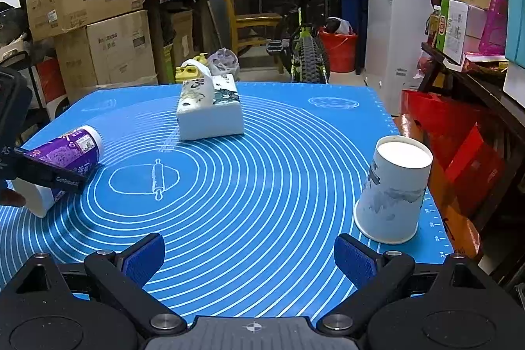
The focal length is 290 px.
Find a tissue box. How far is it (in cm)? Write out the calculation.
Pixel: (210, 114)
Edge pixels: (179, 101), (237, 93)
Span in pixels = √((237 - 179)² + (101 - 93)²) = 59 px
Physical span ≈ 8.3 cm
Depth = focal length × physical span / span in pixels = 290 × 8.3 / 59 = 40.8 cm
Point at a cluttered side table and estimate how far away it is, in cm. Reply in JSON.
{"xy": [488, 86], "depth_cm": 57.3}
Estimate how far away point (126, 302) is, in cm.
6.2
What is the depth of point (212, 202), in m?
0.30
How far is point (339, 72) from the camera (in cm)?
205.7
